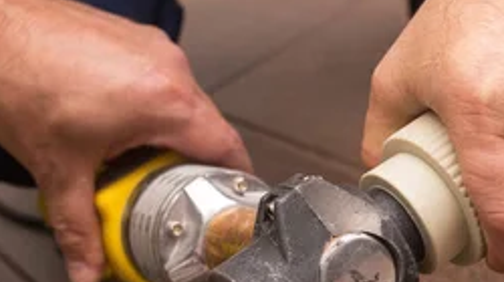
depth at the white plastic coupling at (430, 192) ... 556 mm
